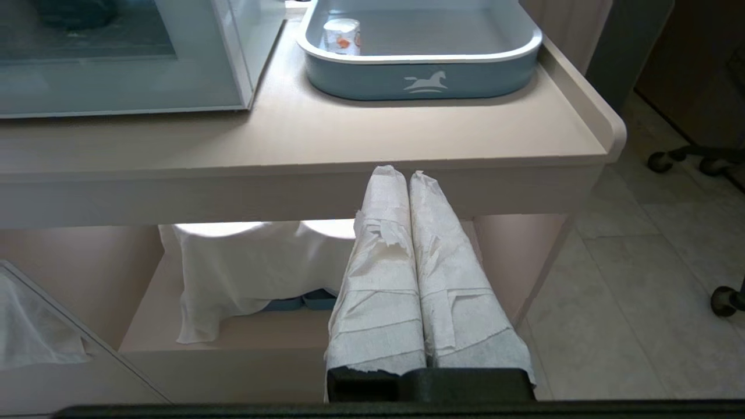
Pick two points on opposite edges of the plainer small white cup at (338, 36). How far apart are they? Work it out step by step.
True size ~ 5.0 cm
Endpoints: (323, 36), (359, 36)
Size in the image = 359 - 323 = 36 px
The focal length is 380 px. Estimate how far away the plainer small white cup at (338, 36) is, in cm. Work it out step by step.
Depth = focal length * true size / size in the image = 380 * 5.0 / 36 = 52.8 cm
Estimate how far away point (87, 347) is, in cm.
78.3
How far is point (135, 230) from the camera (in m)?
0.848
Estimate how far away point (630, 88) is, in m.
1.780
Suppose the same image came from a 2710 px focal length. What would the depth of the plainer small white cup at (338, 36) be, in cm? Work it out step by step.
Depth = focal length * true size / size in the image = 2710 * 5.0 / 36 = 376.4 cm
